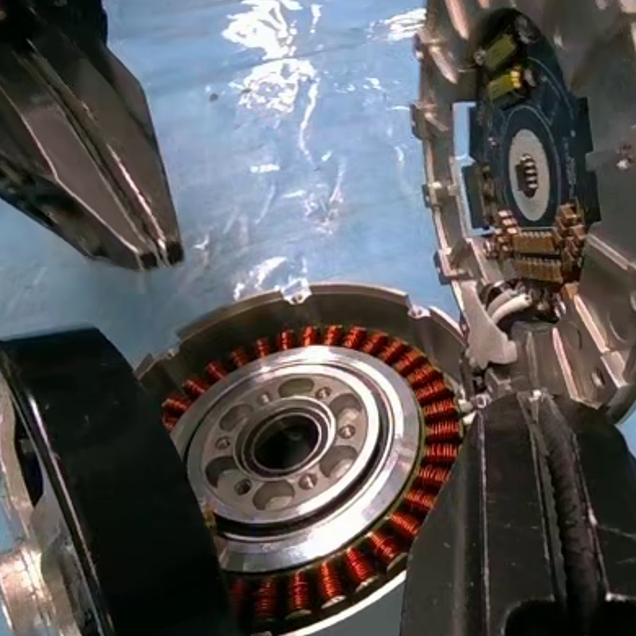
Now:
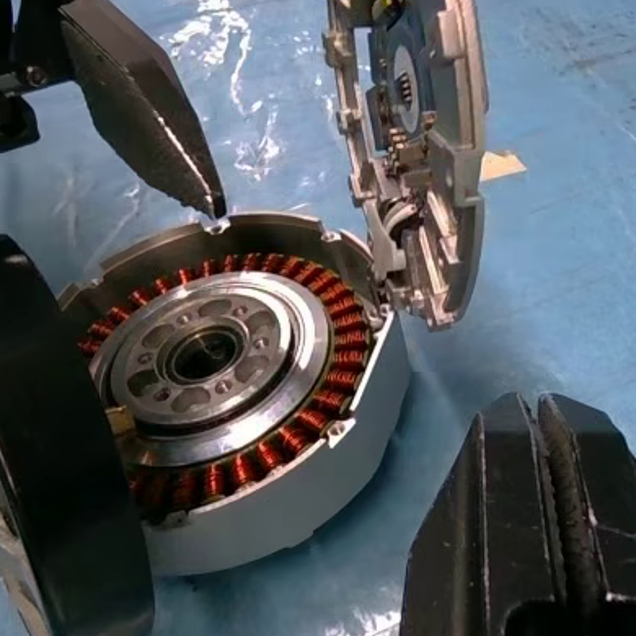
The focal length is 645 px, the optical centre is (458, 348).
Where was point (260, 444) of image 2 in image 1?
[348, 550]
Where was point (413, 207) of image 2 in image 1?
[527, 298]
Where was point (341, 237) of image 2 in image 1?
[430, 314]
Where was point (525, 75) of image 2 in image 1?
hidden
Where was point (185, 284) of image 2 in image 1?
[263, 358]
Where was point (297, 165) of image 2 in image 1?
[368, 220]
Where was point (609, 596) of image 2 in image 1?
on the gripper
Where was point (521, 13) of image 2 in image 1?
hidden
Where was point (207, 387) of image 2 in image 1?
[291, 481]
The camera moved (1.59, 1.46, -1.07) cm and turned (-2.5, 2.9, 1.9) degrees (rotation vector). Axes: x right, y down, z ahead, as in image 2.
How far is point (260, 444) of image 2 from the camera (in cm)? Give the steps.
In image 1: (348, 550)
Lens distortion: small
Without the rotation = (348, 550) rotated by (2.5, -2.9, -1.9) degrees = (322, 525)
Disparity in y = 525 - 444 = 81 px
Pixels from centre = 525 - 348 = 177 px
Depth = (focal length * move down - pixels from centre * move ahead) / disparity = (645 * 1.46 - 177 * (-1.07)) / 81 = (941.7 - (-189.39)) / 81 = 1131.09 / 81 = 14.0 cm
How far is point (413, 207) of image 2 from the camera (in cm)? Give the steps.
In image 1: (527, 298)
Lens distortion: small
Without the rotation = (527, 298) rotated by (2.5, -2.9, -1.9) degrees = (492, 268)
Disparity in x = 492 - 413 = 79 px
Pixels from centre = 492 - 458 = 34 px
Depth = (focal length * move right - pixels from centre * move ahead) / disparity = (645 * 1.59 - 34 * (-1.07)) / 79 = (1025.55 - (-36.38)) / 79 = 1061.93 / 79 = 13.4 cm
